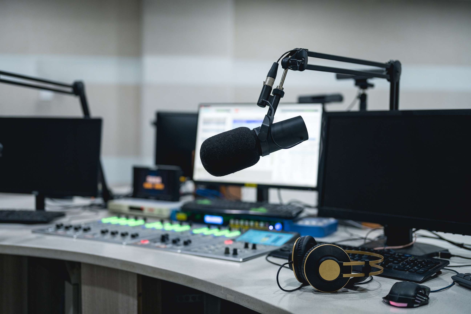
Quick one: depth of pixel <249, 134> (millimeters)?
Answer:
1179 mm.
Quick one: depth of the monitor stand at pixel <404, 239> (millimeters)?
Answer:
1508 mm.
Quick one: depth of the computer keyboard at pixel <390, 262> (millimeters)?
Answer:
1325 mm.
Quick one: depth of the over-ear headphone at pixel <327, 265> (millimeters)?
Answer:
1200 mm.
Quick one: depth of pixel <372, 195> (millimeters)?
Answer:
1481 mm.
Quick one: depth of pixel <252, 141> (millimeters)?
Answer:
1172 mm.
